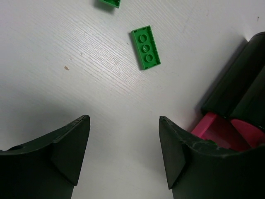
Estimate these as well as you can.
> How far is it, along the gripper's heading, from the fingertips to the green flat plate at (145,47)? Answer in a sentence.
To be level with the green flat plate at (145,47), the gripper must still advance 15.5 centimetres.
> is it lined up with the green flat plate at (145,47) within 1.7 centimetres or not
No.
